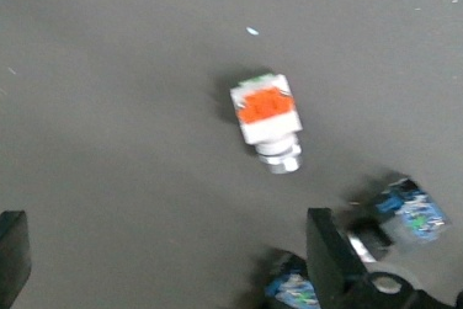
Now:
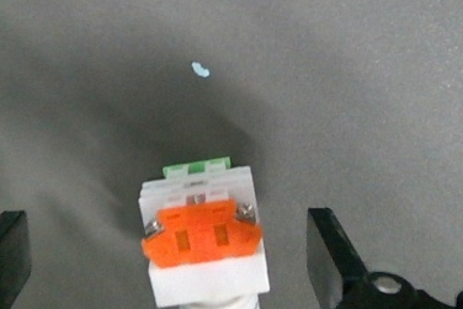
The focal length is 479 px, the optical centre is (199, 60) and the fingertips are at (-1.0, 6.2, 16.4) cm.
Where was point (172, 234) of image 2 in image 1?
[251, 106]
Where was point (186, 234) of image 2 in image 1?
[257, 106]
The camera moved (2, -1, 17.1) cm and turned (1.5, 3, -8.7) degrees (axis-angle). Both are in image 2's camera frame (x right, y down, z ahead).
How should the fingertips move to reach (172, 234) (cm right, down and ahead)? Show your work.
Same point in image 1: (251, 106)
Lens distortion: small
With the camera's turn undone = (251, 106) rotated by (-1.5, -3, 8.7) degrees = (217, 124)
Shift in y = 124 - 234 = -110 px
Pixels from centre = 124 - 60 = 64 px
Depth = (focal length * move down - pixels from centre * move ahead) / shift = (479 * (-1) - 64 * 17.1) / (-110) = (-479 - 1094.4) / (-110) = -1573.4 / (-110) = 14.3 cm
Right of the camera = (x - centre x) * depth / focal length = (172 - 199) * 14.3 / 479 = -0.8 cm
Down from the camera = (y - centre y) * depth / focal length = (234 - 60) * 14.3 / 479 = 5.2 cm
Offset = (right, down, depth) - fingertips = (-0.8, 5.2, 14.3) - (-1.0, 6.2, 16.4) = (0.2, -1.0, -2.1) cm
Between the fingers? maybe
